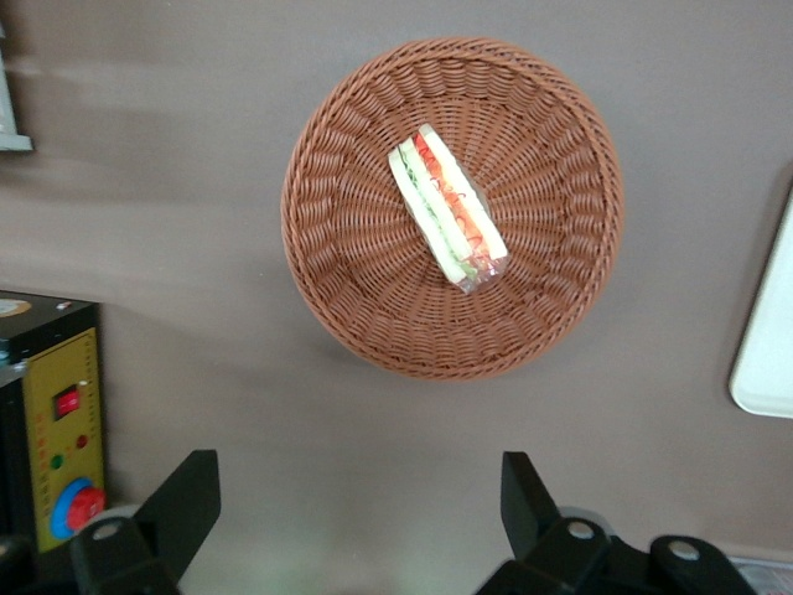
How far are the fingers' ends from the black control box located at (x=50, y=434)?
About 42.6 cm.
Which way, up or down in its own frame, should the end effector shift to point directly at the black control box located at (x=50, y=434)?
Down.
